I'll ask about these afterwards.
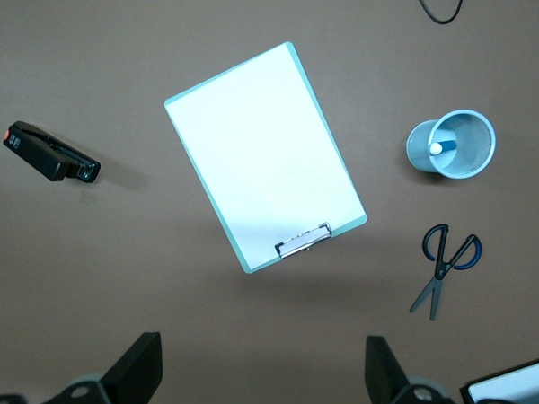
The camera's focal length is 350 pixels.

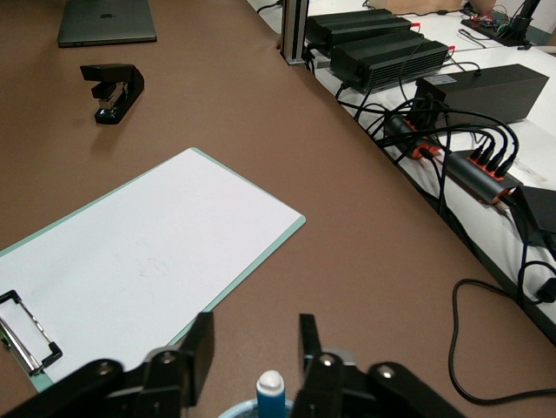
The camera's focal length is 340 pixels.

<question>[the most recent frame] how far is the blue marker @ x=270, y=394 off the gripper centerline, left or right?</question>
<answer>I'd say 0.6 cm to the right.</answer>
